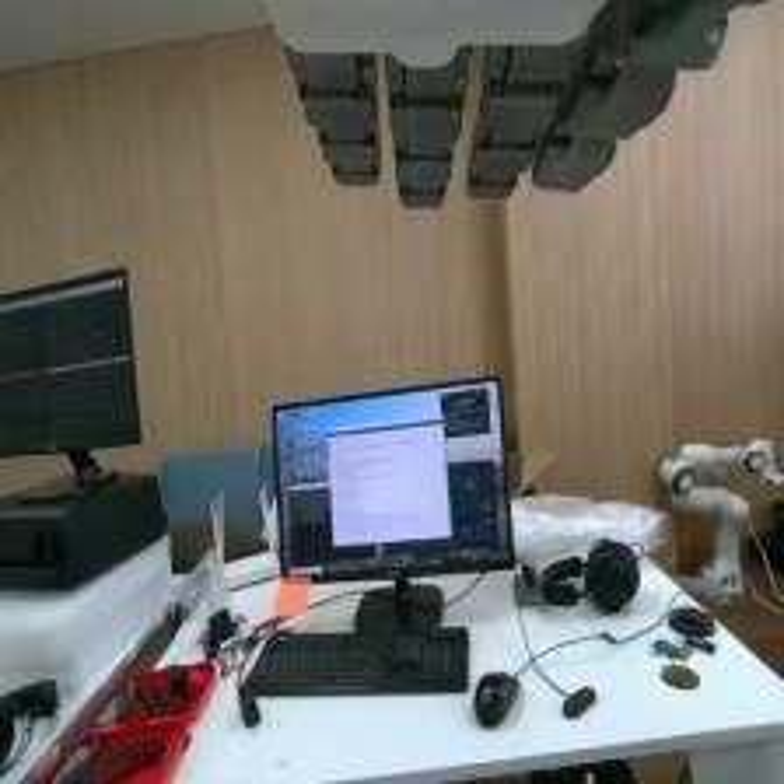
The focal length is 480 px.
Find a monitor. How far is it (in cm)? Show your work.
Pixel: (397, 484)
Opposite edges: (281, 514), (504, 498)
Span in pixels = sqrt((504 - 281)^2 + (514 - 498)^2) = 224 px
Real span: about 51.0 cm
Depth = focal length * real span / span in pixels = 480 * 51.0 / 224 = 109.3 cm
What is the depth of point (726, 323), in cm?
258.4
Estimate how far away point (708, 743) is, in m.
0.715
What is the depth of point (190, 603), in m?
1.102
